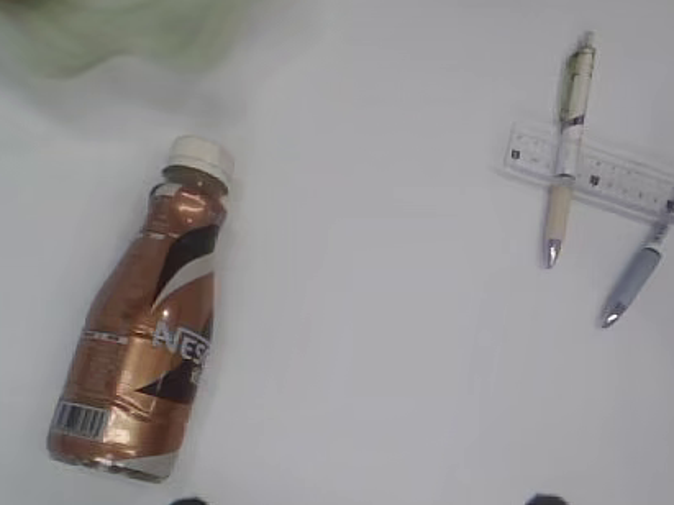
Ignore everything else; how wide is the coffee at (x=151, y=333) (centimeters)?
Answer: 5.3
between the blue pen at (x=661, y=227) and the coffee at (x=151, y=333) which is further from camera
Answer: blue pen
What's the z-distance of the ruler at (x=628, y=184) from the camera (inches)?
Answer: 18.8
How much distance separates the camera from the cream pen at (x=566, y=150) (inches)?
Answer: 18.6
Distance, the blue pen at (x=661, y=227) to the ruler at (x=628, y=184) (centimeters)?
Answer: 3.3
